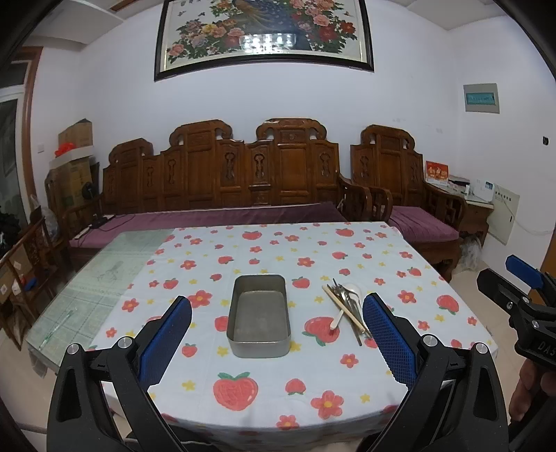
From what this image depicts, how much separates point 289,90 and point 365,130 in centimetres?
66.5

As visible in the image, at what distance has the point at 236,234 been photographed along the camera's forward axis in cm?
86.8

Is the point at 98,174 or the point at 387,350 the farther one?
the point at 98,174

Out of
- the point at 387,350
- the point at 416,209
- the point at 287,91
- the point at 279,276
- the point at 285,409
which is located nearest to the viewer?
the point at 387,350

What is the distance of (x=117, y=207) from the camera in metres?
1.527

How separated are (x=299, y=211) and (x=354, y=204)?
1.224ft

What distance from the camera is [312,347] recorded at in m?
0.388

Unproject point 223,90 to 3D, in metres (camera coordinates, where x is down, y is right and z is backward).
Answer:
(-1.110, -0.414, -1.318)

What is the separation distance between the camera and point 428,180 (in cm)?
149.3

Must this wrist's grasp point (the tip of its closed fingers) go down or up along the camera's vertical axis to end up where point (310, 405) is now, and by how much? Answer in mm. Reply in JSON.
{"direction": "down", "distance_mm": 248}

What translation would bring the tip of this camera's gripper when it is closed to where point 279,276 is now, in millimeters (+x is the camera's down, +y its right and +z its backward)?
(65, 6, -394)

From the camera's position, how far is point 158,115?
135.9 cm

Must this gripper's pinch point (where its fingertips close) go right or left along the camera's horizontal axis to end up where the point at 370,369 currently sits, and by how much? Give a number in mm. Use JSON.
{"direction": "right", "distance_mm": 178}

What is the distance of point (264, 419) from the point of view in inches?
9.84

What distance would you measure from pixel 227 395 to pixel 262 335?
0.156 meters

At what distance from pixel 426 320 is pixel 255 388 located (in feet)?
1.396

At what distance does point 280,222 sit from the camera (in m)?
1.253

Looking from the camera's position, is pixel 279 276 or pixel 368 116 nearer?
pixel 279 276

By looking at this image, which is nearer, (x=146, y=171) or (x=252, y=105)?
(x=252, y=105)

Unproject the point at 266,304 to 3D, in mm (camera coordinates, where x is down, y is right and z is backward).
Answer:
(167, -27, -504)

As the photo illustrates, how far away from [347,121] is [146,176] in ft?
5.531

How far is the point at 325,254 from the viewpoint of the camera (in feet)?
2.336

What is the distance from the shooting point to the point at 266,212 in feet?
4.624

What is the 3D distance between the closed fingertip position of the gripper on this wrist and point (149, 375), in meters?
0.089

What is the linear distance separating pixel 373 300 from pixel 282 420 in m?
0.305

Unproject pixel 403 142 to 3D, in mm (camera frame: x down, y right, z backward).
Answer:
(-786, 1049, -1435)

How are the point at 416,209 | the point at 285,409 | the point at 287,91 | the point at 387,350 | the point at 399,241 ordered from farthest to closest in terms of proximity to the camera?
the point at 416,209, the point at 287,91, the point at 399,241, the point at 285,409, the point at 387,350
